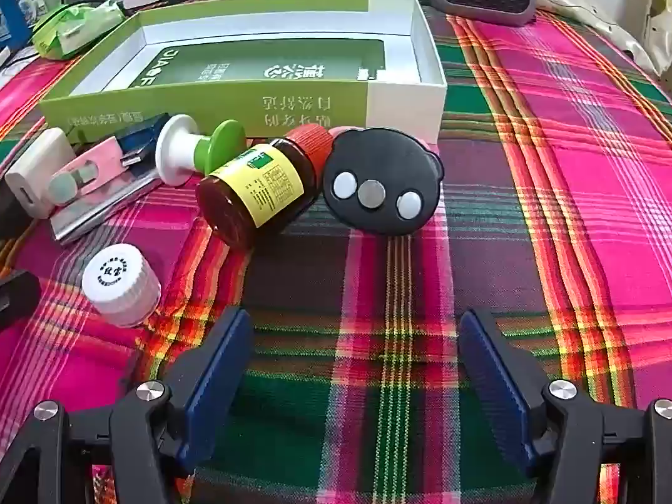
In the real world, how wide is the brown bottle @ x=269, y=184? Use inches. 1.2 in
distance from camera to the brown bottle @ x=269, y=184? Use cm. 13.4 cm
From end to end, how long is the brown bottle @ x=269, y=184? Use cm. 5.7 cm
